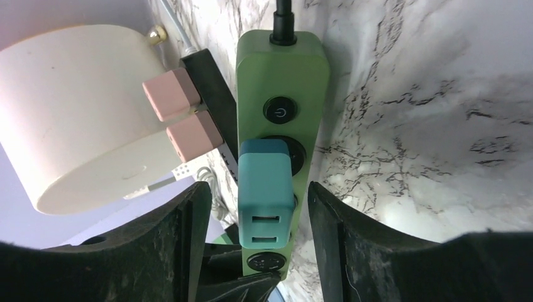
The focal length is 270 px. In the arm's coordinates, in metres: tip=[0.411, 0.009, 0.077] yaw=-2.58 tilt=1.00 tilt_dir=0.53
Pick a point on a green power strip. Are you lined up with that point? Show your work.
Green power strip: at (282, 72)
Spot straight below the gripper: (300, 164)
Offset right in the picture ≈ -0.014 m
Offset up in the picture ≈ 0.055 m
Picture right, in the arm's axes = (cos(yaw), sin(yaw)) = (cos(-2.58), sin(-2.58)) = (-0.846, -0.533)
Picture up, in the arm's axes = (-sin(yaw), cos(yaw)) = (0.533, -0.846)
Move = offset right × picture right + offset up × picture up = -0.014 × (-0.846, -0.533) + 0.055 × (0.533, -0.846) = (0.041, -0.039) m
Target = tip + move = (0.411, 0.009) + (0.041, -0.039) = (0.452, -0.030) m
Distance to move = √(0.041² + (-0.039)²) = 0.057 m
Lined up (within 0.02 m)? 0.057 ≥ 0.02, so no
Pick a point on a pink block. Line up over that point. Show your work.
Pink block: at (171, 91)
Spot straight below the gripper: (300, 164)
Offset right in the picture ≈ -0.169 m
Offset up in the picture ≈ -0.038 m, after correcting for the viewing angle (in raw pixels, the point is above the landing spot)
Picture right, in the arm's axes = (cos(yaw), sin(yaw)) = (cos(-2.58), sin(-2.58)) = (-0.846, -0.533)
Picture up, in the arm's axes = (-sin(yaw), cos(yaw)) = (0.533, -0.846)
Move = offset right × picture right + offset up × picture up = -0.169 × (-0.846, -0.533) + (-0.038) × (0.533, -0.846) = (0.123, 0.122) m
Target = tip + move = (0.411, 0.009) + (0.123, 0.122) = (0.534, 0.131) m
Distance to move = √(0.123² + 0.122²) = 0.173 m
Lined up before moving (within 0.02 m)? 0.173 ≥ 0.02, so no
